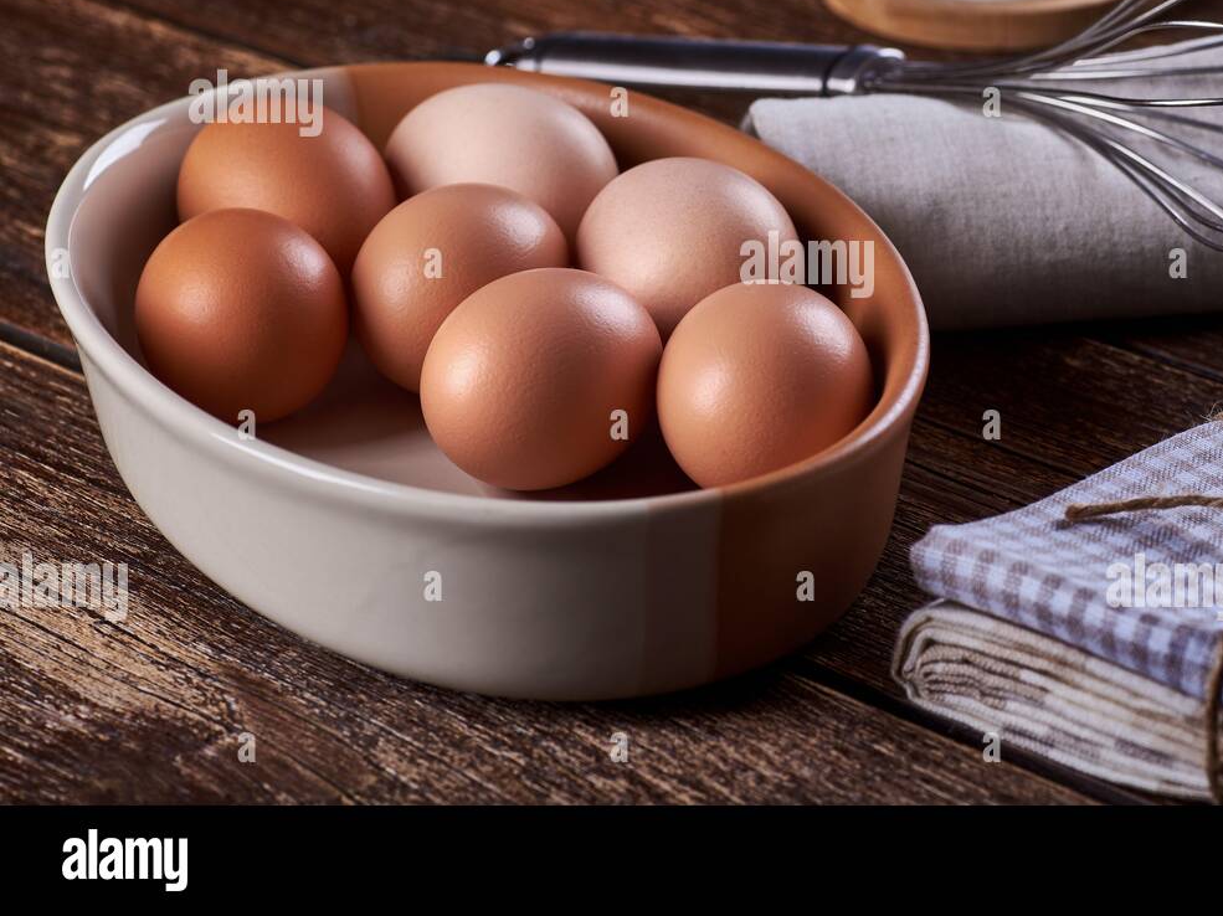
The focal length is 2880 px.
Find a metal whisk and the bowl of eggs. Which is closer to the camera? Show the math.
Metal whisk: pixel (1156, 73), depth ≈ 75.7 cm
Bowl of eggs: pixel (491, 372), depth ≈ 60.5 cm
Comparison: 60.5 < 75.7
Closer: bowl of eggs
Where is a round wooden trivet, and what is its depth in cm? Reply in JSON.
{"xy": [954, 13], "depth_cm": 87.9}
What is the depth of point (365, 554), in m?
0.582
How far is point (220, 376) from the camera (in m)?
0.637
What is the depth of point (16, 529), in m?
0.657
